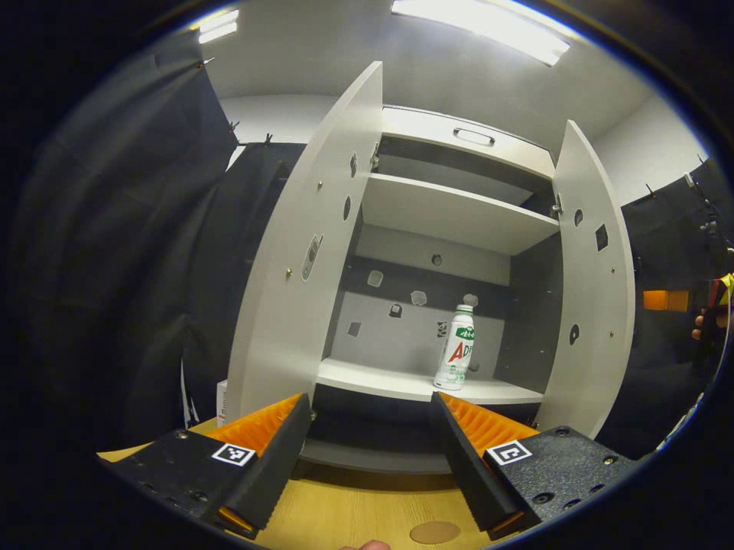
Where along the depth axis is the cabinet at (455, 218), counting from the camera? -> 59.9 centimetres
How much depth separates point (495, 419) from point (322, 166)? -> 13.2 centimetres
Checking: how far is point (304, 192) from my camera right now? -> 20.3 centimetres
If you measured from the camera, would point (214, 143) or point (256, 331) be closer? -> point (256, 331)
